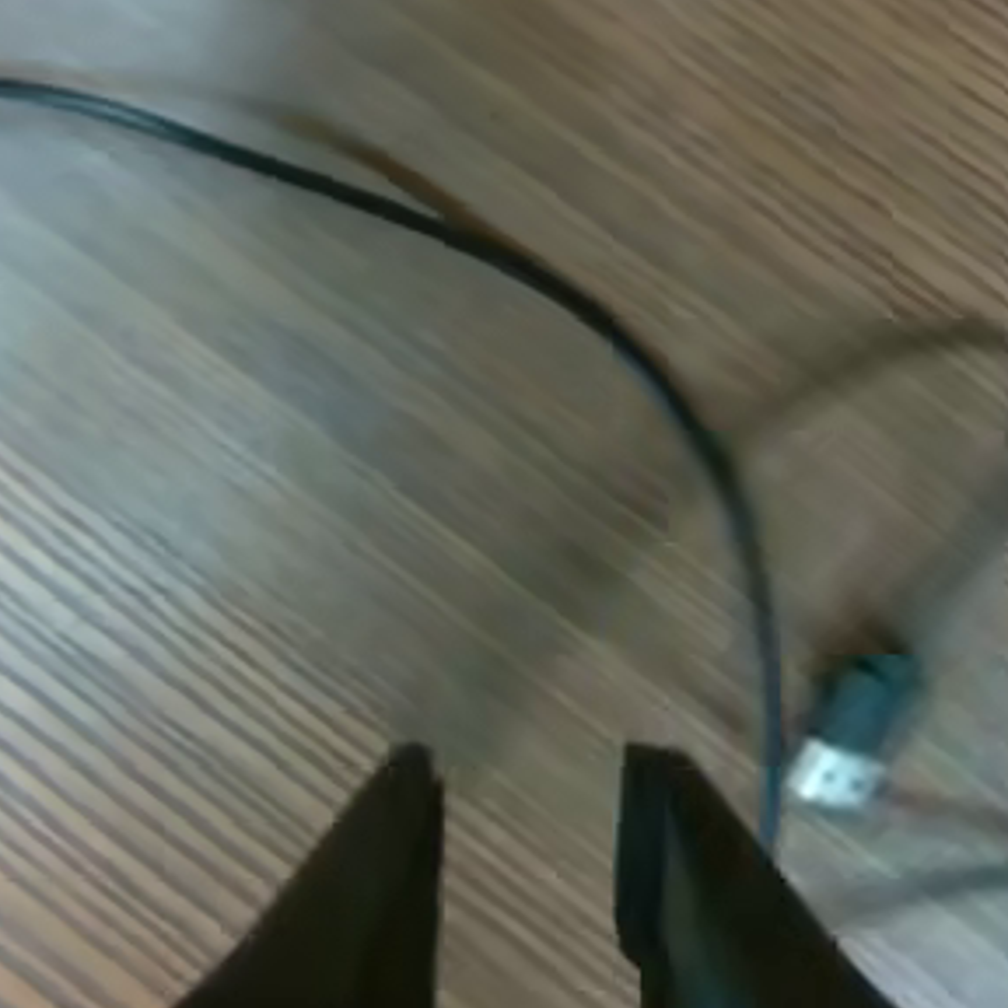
- How wide is the small plug, so I know how far to open the claw, in inches?
- Looks like 0.6 in.
